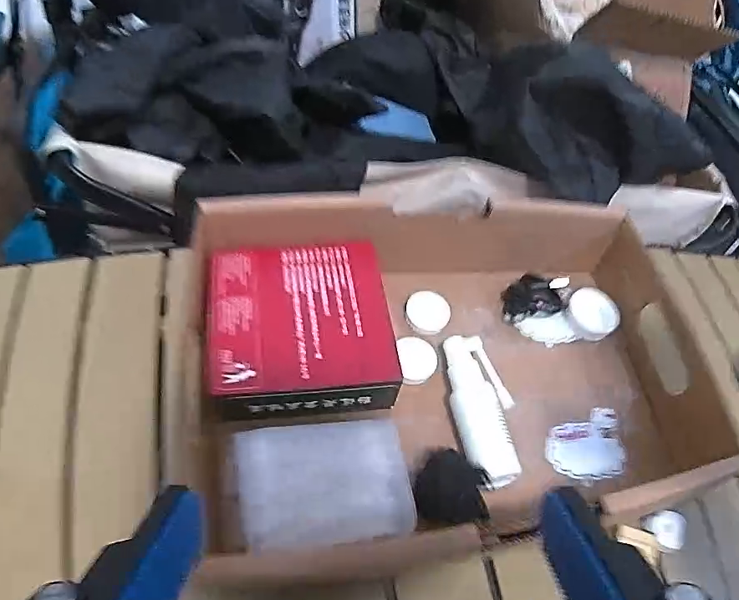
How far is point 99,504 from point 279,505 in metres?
0.112

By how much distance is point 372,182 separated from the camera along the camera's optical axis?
0.428 metres

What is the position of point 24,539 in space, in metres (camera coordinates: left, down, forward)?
(0.194, 0.128, 0.217)

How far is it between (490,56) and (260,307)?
0.484 metres

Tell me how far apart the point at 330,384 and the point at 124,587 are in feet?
0.654

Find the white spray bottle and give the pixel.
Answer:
(478, 409)

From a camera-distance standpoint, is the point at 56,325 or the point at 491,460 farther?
the point at 56,325

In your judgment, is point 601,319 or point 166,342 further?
point 601,319

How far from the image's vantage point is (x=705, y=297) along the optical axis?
0.429 meters

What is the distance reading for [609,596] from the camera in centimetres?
7.0

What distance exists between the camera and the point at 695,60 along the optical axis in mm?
515

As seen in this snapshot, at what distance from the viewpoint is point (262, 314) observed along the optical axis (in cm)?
28.7

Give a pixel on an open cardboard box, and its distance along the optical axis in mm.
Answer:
[691, 358], 288 mm

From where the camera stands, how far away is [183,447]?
215 millimetres

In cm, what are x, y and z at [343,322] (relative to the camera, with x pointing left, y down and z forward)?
(1.5, 1.3, 29.2)

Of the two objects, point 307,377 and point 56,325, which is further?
point 56,325

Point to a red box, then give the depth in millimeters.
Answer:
(298,317), 290 millimeters

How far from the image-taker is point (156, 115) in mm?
428

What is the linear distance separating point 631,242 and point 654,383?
10.5 centimetres

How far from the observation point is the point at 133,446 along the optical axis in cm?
26.5
